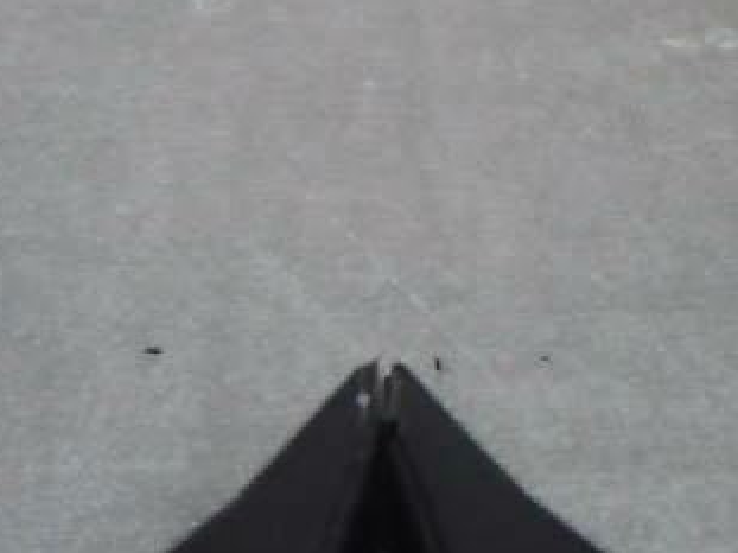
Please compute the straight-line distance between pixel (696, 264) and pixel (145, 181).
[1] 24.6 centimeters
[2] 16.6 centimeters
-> 2
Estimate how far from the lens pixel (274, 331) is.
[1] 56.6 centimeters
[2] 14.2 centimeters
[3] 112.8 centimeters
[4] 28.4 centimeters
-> 4
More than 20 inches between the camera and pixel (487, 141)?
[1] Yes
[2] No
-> 2
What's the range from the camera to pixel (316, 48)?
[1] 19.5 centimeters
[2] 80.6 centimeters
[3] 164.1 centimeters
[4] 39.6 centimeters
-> 4
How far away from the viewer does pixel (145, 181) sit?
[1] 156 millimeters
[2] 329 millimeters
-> 2
